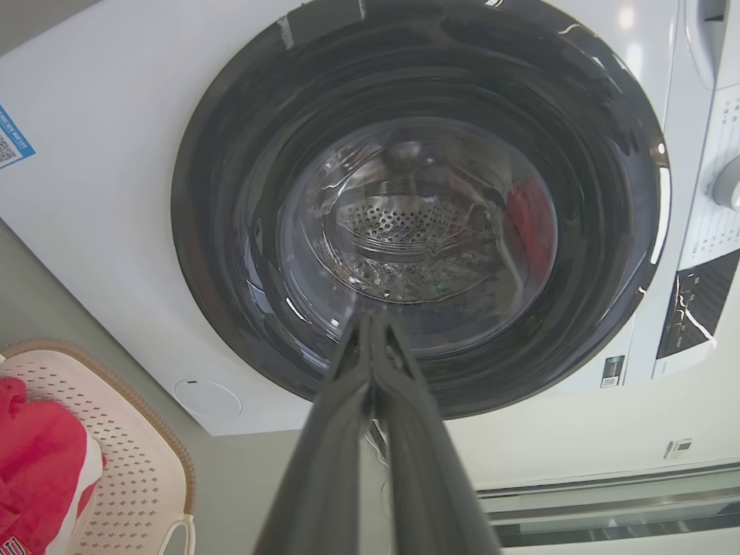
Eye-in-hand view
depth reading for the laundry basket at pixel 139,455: 47.4 centimetres
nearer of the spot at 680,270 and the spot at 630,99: the spot at 630,99
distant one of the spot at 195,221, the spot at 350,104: the spot at 195,221
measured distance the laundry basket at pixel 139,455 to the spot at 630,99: 64.2 centimetres
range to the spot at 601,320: 40.3 centimetres
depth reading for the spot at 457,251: 44.1 centimetres
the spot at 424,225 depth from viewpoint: 42.8 centimetres
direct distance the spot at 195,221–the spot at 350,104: 19.1 centimetres
